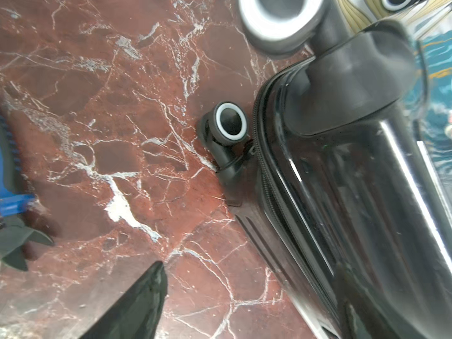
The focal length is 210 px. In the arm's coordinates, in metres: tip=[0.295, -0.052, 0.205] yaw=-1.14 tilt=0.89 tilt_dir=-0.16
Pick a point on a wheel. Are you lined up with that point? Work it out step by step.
Wheel: at (228, 122)
Going straight down, the gripper lands at: (156, 227)
Gap right in the picture ≈ 0.065 m
Gap up in the picture ≈ 0.120 m
Picture right, in the arm's axes = (cos(yaw), sin(yaw)) = (cos(-1.14), sin(-1.14)) = (0.418, -0.909)
Picture up, in the arm's axes = (-sin(yaw), cos(yaw)) = (0.909, 0.418)
Move = gap right * picture right + gap up * picture up = 0.065 * (0.418, -0.909) + 0.120 * (0.909, 0.418) = (0.136, -0.009) m
Target = tip + move = (0.295, -0.052) + (0.136, -0.009) = (0.431, -0.061) m
Distance to move = sqrt(0.136^2 + (-0.009)^2) = 0.136 m
Lined up (within 0.02 m)? 0.136 >= 0.02, so no
